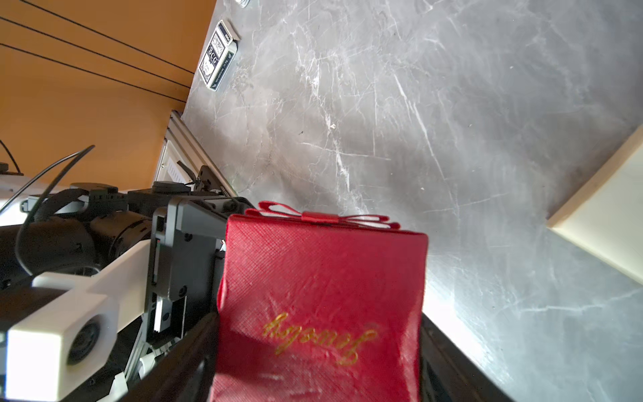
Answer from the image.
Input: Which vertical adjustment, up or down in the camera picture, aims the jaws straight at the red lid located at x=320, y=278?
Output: up
